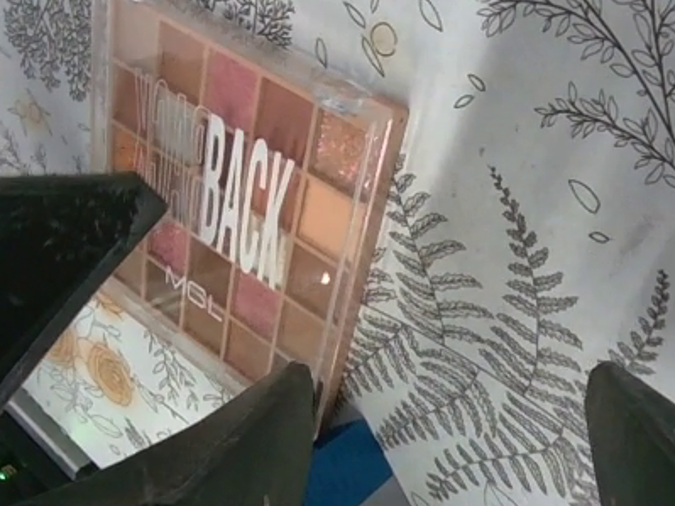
Identify the one closer to the camera: the spot at pixel (650, 139) or the spot at pixel (334, 390). -> The spot at pixel (650, 139)
Can you tell me whether the spot at pixel (180, 105) or the spot at pixel (576, 413) is closer to the camera? -> The spot at pixel (576, 413)
Between the spot at pixel (43, 190) and the spot at pixel (334, 390), what's the distance? -> 9.2 cm
